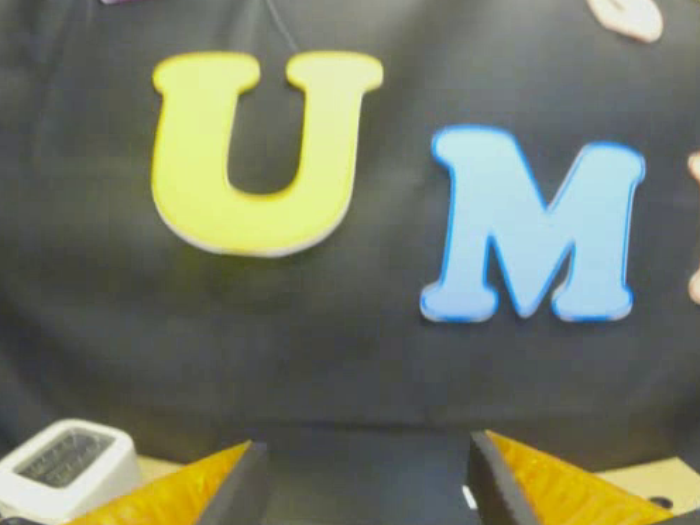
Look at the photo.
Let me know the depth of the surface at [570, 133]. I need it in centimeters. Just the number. 64.0
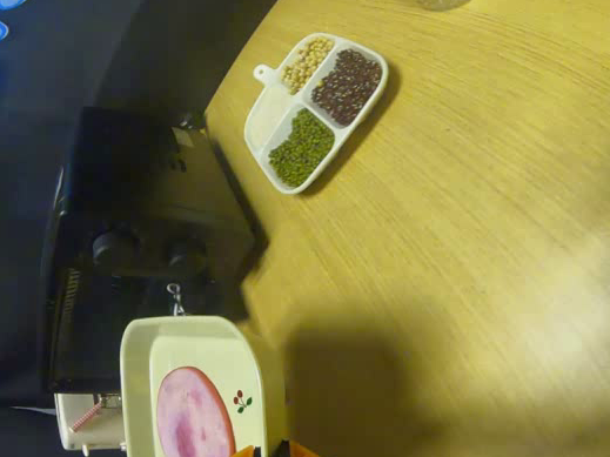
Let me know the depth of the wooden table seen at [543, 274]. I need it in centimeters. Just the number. 16.5
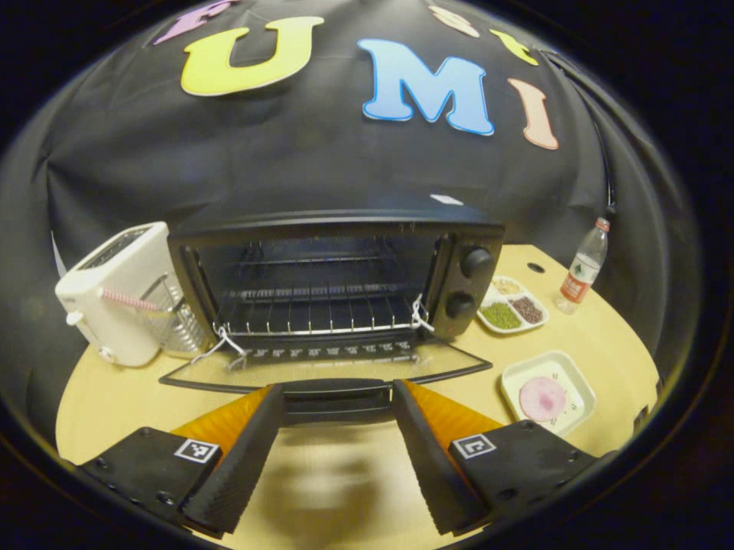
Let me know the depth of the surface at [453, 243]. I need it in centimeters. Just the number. 23.5
